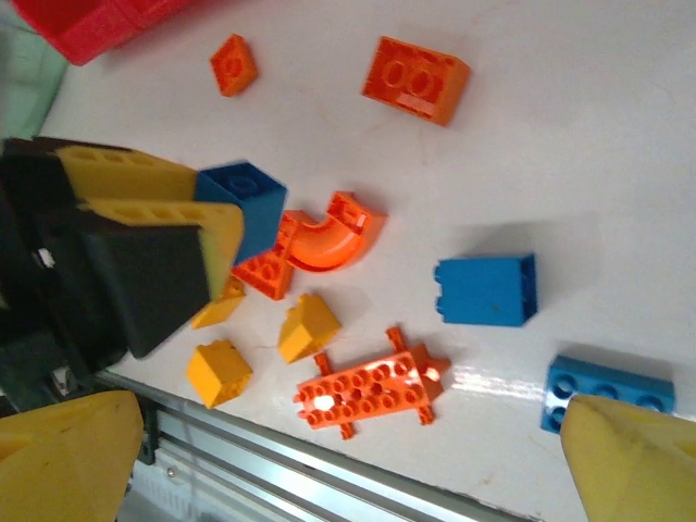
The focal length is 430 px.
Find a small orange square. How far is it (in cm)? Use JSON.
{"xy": [233, 64], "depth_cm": 31.2}
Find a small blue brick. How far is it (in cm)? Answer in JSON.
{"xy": [486, 290], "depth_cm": 19.7}
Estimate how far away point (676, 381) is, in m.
0.183
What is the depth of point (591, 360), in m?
0.202
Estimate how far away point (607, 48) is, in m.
0.186
